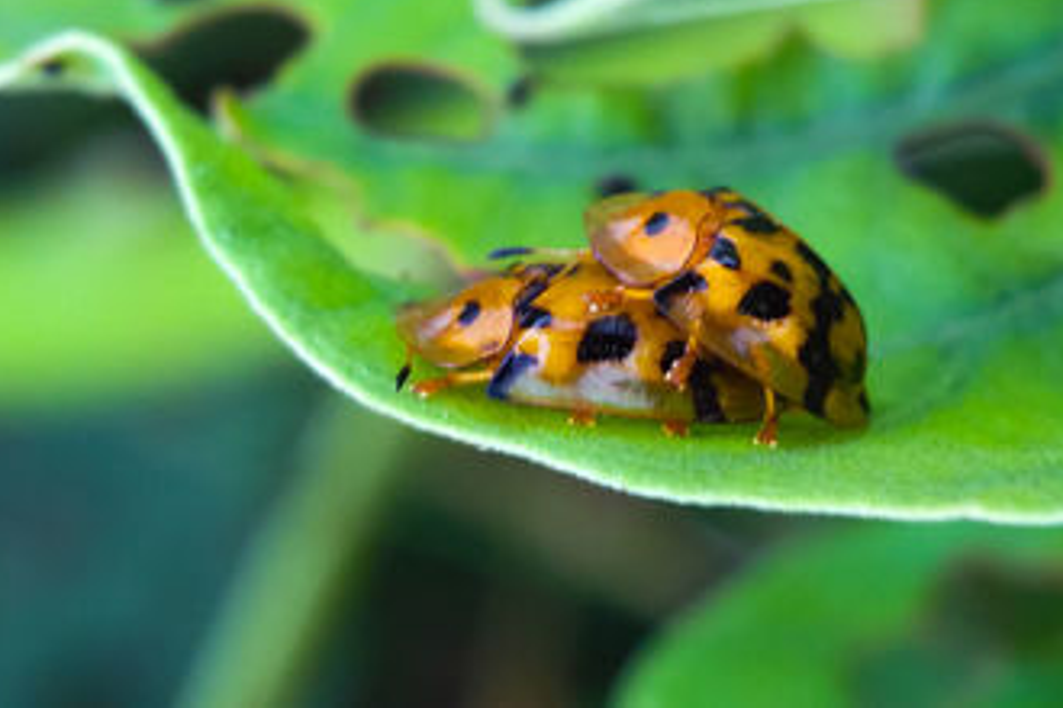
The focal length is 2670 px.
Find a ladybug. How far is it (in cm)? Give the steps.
Position in the image: (571, 349)
Edges: (401, 313), (761, 394)
Apparent size = sqrt((761 - 401)^2 + (394 - 313)^2) = 369 px
Physical size: about 1.1 cm
Depth = focal length * physical size / apparent size = 2670 * 1.1 / 369 = 8.0 cm
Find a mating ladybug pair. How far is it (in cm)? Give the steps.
Position in the image: (658, 320)
Edges: (397, 323), (858, 320)
Apparent size = sqrt((858 - 397)^2 + (323 - 320)^2) = 461 px
Physical size: about 1.4 cm
Depth = focal length * physical size / apparent size = 2670 * 1.4 / 461 = 8.1 cm
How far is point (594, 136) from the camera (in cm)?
9.3
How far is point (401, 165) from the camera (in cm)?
9.2
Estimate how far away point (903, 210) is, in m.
0.088
